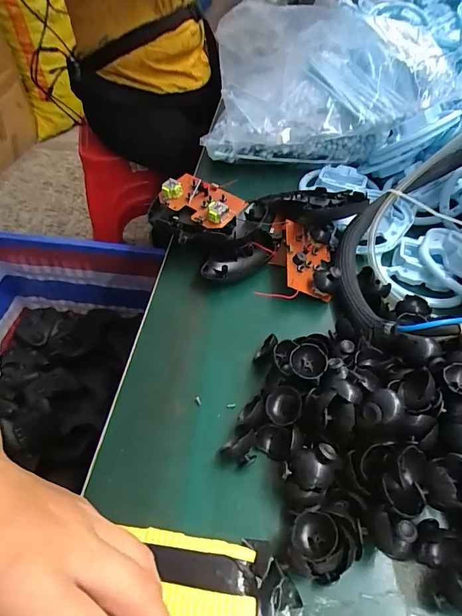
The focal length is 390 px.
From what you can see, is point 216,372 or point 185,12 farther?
point 185,12

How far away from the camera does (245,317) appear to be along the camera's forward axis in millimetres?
375

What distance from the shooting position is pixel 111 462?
274 mm

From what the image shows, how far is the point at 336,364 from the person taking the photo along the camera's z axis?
29.2cm

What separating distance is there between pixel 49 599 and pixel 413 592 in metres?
0.202

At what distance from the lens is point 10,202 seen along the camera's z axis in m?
2.073

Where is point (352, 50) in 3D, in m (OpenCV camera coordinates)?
(0.211, -0.447, 0.672)

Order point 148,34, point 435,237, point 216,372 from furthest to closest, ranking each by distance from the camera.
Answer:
point 148,34 > point 435,237 > point 216,372

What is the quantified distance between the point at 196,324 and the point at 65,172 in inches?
94.04

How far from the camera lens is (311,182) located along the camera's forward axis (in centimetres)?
54.1

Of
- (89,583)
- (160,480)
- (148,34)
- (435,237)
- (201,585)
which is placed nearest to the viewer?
(89,583)

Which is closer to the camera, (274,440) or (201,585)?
(201,585)

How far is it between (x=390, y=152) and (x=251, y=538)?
445 mm

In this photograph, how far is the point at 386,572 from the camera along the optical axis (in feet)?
0.769

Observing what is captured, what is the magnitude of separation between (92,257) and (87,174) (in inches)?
12.02

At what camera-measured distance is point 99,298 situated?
114.2 cm

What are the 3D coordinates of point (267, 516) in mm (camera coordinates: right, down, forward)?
(24, 137, 255)

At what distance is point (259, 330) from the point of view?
1.177ft

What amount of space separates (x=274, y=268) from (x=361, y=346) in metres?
0.135

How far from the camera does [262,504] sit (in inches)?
10.24

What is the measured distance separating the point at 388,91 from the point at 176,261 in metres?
0.362

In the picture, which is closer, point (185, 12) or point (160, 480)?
point (160, 480)

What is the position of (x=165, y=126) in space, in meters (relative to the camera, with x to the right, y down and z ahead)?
(-0.173, -0.481, 1.026)
